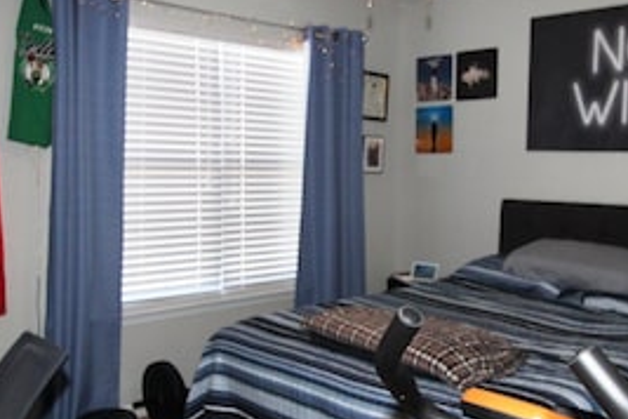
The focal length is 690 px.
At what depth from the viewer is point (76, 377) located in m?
3.57

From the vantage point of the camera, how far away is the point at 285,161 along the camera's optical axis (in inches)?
176

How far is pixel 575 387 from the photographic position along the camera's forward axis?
217 cm

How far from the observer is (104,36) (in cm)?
358

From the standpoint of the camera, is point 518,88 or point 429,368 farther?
point 518,88

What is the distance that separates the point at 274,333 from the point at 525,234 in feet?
6.63

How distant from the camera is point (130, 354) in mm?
3862

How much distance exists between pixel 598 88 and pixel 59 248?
10.1 ft

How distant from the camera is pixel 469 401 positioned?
83 cm

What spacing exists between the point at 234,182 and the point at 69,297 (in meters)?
1.20

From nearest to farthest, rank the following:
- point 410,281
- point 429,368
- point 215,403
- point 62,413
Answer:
point 429,368
point 215,403
point 62,413
point 410,281

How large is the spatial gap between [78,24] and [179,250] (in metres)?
1.32

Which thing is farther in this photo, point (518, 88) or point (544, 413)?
point (518, 88)

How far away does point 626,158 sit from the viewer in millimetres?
3878

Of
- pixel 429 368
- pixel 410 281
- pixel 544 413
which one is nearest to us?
pixel 544 413

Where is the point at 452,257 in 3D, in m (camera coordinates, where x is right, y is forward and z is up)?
(0.99, 4.81, -0.35)

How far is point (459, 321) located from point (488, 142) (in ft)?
6.12

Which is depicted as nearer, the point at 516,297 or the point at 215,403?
the point at 215,403

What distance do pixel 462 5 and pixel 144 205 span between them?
2522 mm

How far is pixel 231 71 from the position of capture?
4.18 metres

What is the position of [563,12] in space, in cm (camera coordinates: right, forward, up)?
(151, 411, 118)

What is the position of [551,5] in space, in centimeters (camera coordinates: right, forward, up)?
(146, 418, 124)

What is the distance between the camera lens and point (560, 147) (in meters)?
4.15
